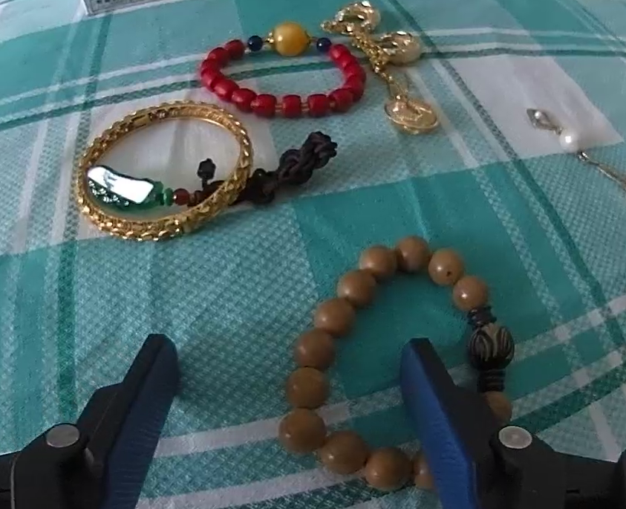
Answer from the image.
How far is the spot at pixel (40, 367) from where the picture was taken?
4.5 in
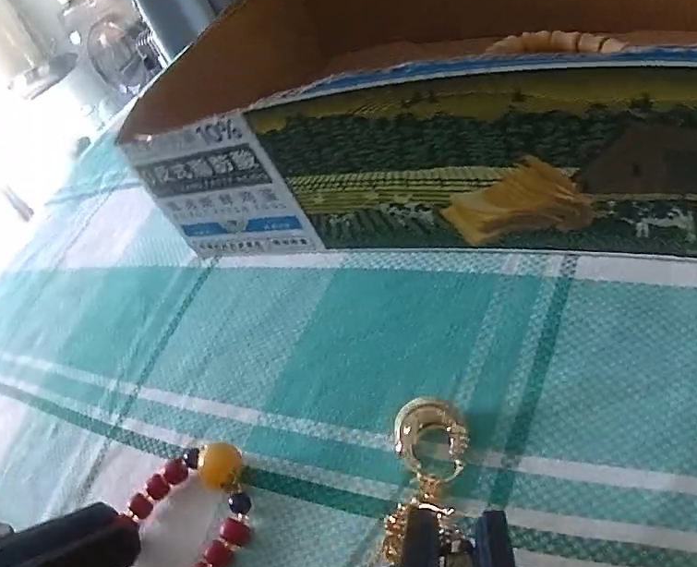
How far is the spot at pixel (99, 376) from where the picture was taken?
10.6 in
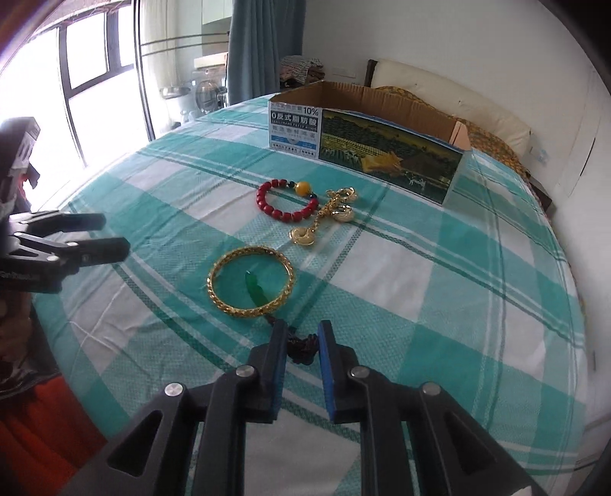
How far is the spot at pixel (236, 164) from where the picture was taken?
11.7 in
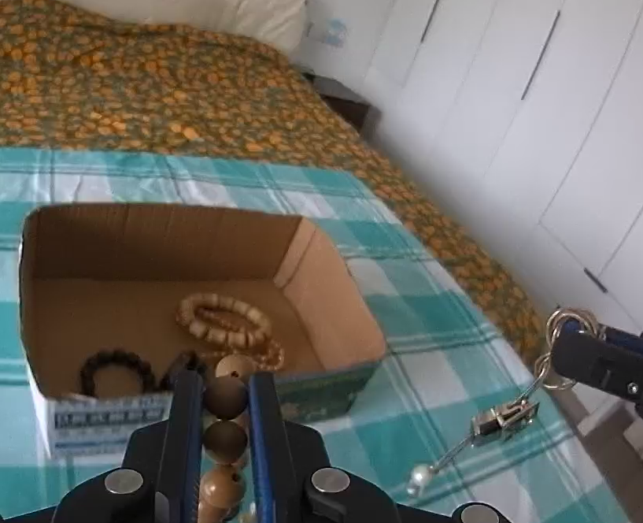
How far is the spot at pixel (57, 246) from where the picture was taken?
15.6 in
